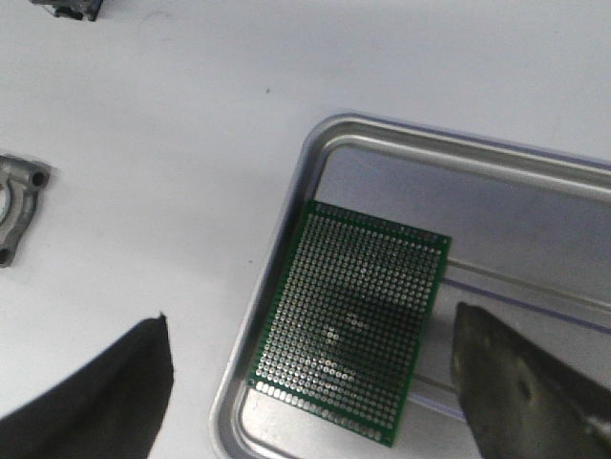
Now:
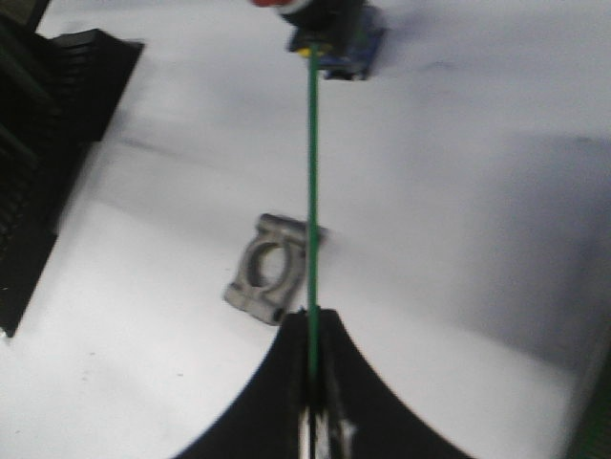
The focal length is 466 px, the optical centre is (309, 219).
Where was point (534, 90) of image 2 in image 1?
[233, 44]
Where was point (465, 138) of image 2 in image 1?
[179, 82]
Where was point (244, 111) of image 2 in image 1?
out of view
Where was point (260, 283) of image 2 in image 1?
out of view
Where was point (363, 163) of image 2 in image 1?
[89, 103]
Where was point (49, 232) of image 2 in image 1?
out of view
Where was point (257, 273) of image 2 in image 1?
out of view
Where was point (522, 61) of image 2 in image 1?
[226, 18]
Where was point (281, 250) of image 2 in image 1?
[4, 189]
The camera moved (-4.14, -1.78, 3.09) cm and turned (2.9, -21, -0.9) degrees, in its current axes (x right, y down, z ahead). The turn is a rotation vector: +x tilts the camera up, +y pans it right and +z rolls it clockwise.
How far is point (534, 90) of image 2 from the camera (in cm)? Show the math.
Match in image 1: (233, 44)
Lens distortion: small
With the camera's turn undone = (233, 44) rotated by (-2.9, 21, 0.9) degrees = (408, 69)
Parallax in x = 408 - 534 = -126 px
Pixels from centre = 408 - 309 = 99 px
Depth = (focal length * move right - pixels from centre * move ahead) / parallax = (466 * (-4.14) - 99 * 3.09) / (-126) = (-1929.24 - 305.91) / (-126) = -2235.15 / (-126) = 17.7 cm
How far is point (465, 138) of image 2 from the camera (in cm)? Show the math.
Match in image 1: (179, 82)
Lens distortion: small
With the camera's turn undone = (179, 82) rotated by (-2.9, 21, 0.9) degrees = (356, 111)
Parallax in x = 356 - 465 = -109 px
Pixels from centre = 356 - 309 = 47 px
Depth = (focal length * move right - pixels from centre * move ahead) / parallax = (466 * (-4.14) - 47 * 3.09) / (-109) = (-1929.24 - 145.23) / (-109) = -2074.47 / (-109) = 19.0 cm
